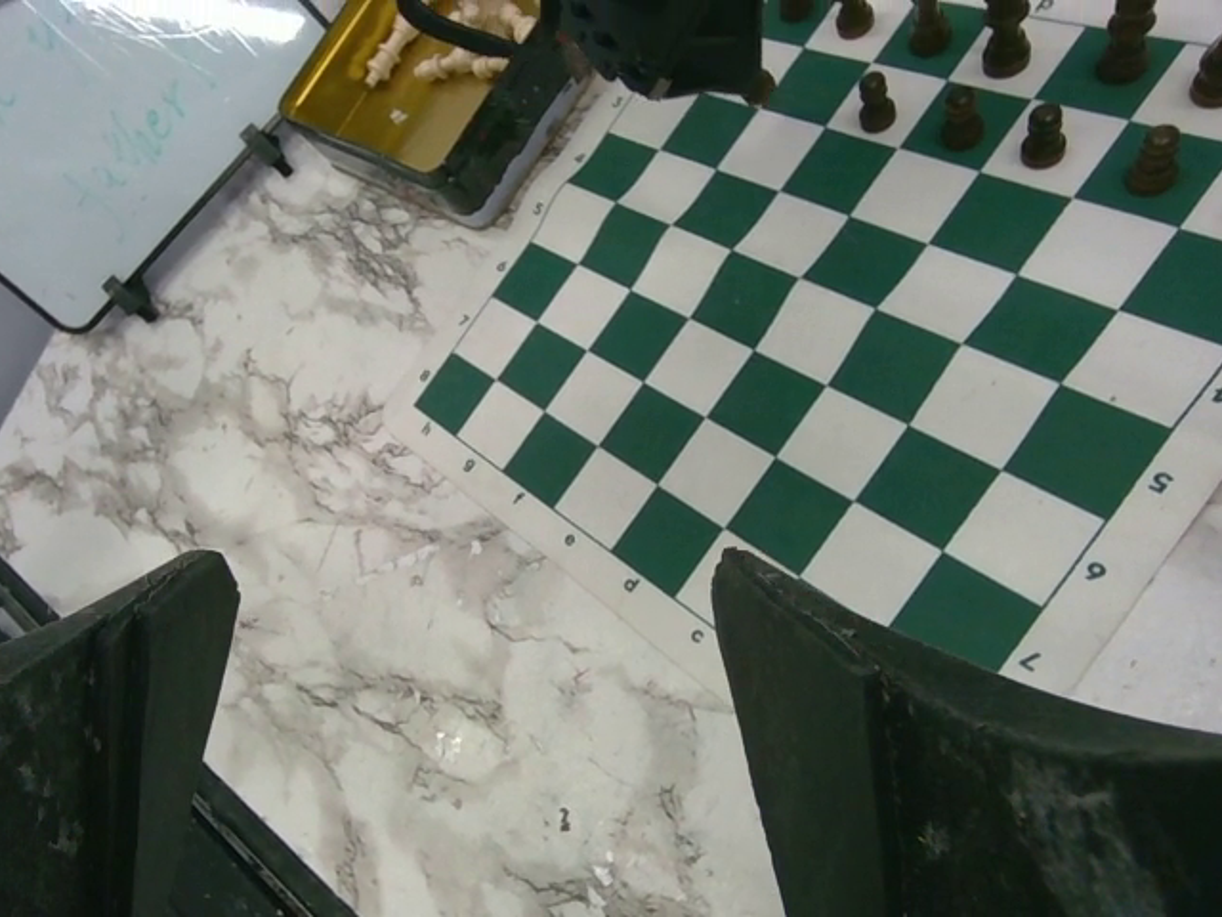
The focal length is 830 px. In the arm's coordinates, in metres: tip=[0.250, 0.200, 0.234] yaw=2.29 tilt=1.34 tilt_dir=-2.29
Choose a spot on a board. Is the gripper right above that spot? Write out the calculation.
Board: pixel (879, 358)
Where the gripper would land: (759, 714)
Gap right in the image: about 0.070 m
Gap up in the image: about 0.137 m
Image right, in the arm's axes = (cos(yaw), sin(yaw)) = (cos(2.29), sin(2.29)) = (-0.659, 0.752)
Image up, in the arm's axes = (-sin(yaw), cos(yaw)) = (-0.752, -0.659)
Move = gap right * image right + gap up * image up = 0.070 * (-0.659, 0.752) + 0.137 * (-0.752, -0.659) = (-0.149, -0.038) m
Goal = tip + move = (0.250, 0.200) + (-0.149, -0.038) = (0.101, 0.162) m
Length of the move = sqrt((-0.149)^2 + (-0.038)^2) = 0.154 m
Lined up (within 0.02 m)? 0.154 >= 0.02, so no
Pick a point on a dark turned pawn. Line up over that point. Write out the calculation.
Dark turned pawn: pixel (1043, 144)
Where the gripper would land: (759, 714)
Gap right in the image: about 0.145 m
Gap up in the image: about 0.205 m
Image right, in the arm's axes = (cos(yaw), sin(yaw)) = (cos(2.29), sin(2.29)) = (-0.659, 0.752)
Image up, in the arm's axes = (-sin(yaw), cos(yaw)) = (-0.752, -0.659)
Move = gap right * image right + gap up * image up = 0.145 * (-0.659, 0.752) + 0.205 * (-0.752, -0.659) = (-0.250, -0.026) m
Goal = tip + move = (0.250, 0.200) + (-0.250, -0.026) = (0.000, 0.174) m
Length of the move = sqrt((-0.250)^2 + (-0.026)^2) = 0.251 m
Lined up to begin with (within 0.02 m)? 0.251 >= 0.02, so no
